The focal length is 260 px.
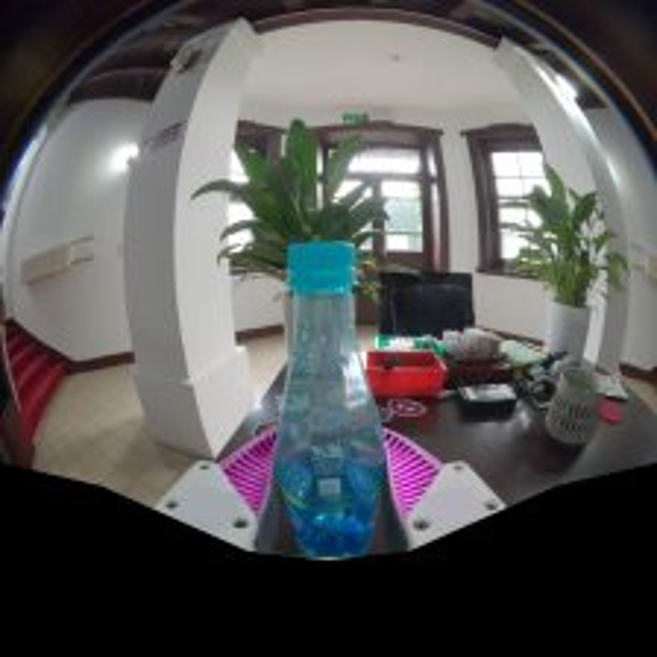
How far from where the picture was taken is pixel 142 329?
102.9 centimetres

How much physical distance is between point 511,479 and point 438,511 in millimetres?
224

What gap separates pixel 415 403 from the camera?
38.3 centimetres

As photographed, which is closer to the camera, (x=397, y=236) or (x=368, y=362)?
(x=368, y=362)

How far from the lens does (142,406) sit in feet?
3.853

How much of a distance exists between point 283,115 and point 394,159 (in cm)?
181.5

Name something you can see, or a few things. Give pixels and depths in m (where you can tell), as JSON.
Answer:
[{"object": "white pillar", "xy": [186, 236], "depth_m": 0.938}, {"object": "black monitor", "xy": [435, 303], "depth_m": 0.933}, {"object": "clear plastic bottle", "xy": [327, 412]}, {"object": "glass", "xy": [576, 400]}, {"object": "dark table", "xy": [485, 456], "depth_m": 0.231}, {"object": "red tray", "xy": [406, 373], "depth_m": 0.388}]

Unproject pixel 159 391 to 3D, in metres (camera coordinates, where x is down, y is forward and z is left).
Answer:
(0.340, 1.102, 0.899)

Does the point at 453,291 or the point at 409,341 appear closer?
the point at 409,341

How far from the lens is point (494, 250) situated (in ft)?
9.481

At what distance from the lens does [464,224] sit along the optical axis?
292.1cm

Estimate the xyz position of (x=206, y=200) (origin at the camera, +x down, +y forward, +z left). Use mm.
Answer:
(-605, 1017, 592)

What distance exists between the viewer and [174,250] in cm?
88.6

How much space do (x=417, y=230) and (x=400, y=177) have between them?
846 mm

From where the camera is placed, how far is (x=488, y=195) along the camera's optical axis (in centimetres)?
266.2

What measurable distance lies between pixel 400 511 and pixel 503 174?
4066mm

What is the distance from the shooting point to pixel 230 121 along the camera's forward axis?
0.997 meters

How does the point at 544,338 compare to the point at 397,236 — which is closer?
the point at 544,338
